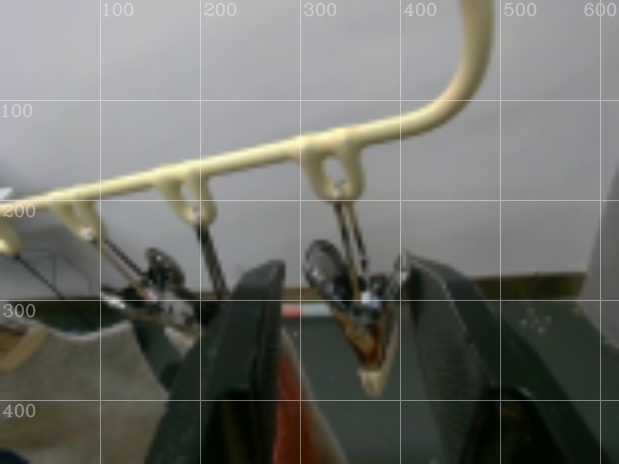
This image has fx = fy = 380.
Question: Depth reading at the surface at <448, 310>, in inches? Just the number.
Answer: 2.9

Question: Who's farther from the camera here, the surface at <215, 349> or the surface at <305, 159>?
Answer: surface at <305, 159>

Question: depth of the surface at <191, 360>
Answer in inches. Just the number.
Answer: 2.6

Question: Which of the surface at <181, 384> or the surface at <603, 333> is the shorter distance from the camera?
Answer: surface at <181, 384>

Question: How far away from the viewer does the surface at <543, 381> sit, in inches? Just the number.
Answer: 2.4

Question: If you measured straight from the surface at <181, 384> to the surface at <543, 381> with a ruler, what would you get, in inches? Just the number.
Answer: 2.3

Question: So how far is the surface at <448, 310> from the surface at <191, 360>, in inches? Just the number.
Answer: 1.9

